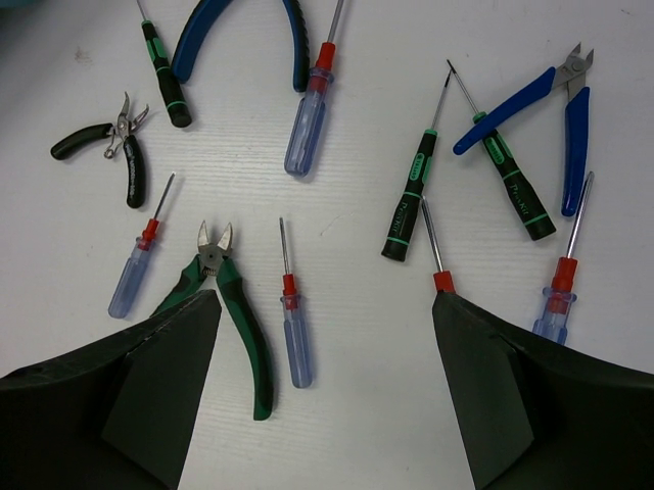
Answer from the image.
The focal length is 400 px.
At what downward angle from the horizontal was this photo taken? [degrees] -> 80
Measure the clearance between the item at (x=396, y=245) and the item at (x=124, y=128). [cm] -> 19.6
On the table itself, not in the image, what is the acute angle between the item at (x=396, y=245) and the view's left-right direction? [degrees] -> 71
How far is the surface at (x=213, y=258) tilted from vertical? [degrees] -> 87
